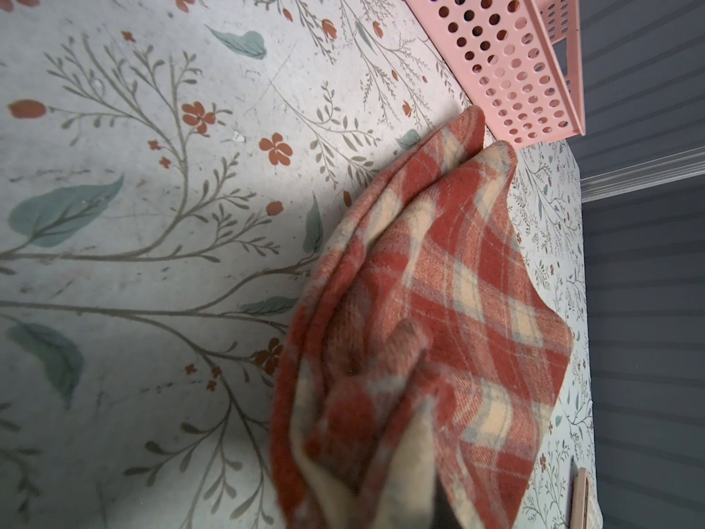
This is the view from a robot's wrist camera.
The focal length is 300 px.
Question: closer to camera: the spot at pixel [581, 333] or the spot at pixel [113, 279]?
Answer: The spot at pixel [113, 279].

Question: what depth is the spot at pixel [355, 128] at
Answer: 19.2 cm.

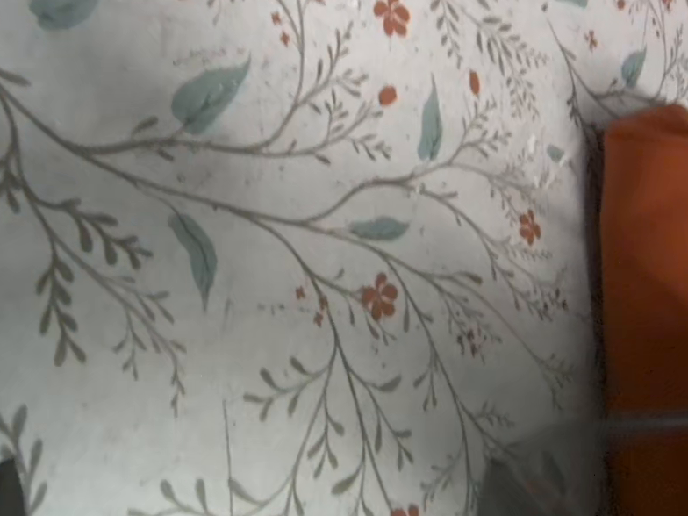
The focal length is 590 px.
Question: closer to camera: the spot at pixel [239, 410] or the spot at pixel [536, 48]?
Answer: The spot at pixel [239, 410].

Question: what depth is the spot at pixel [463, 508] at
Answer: 23.6 cm.

